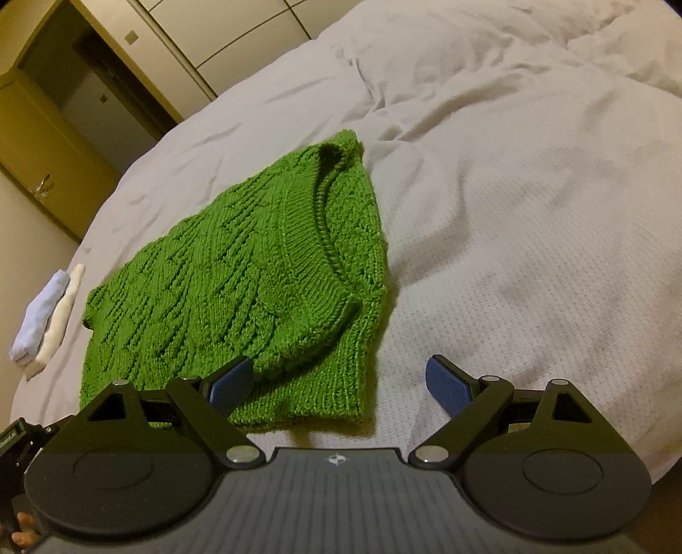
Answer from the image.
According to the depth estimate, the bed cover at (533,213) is 0.161 m from the camera.
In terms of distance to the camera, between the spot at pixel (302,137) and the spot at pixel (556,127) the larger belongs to the spot at pixel (302,137).
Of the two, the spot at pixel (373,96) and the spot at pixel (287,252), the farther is the spot at pixel (373,96).
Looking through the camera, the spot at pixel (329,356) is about 0.169 m away.
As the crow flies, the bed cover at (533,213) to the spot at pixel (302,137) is 0.351 m.
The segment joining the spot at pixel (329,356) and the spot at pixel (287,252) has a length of 0.079 m.
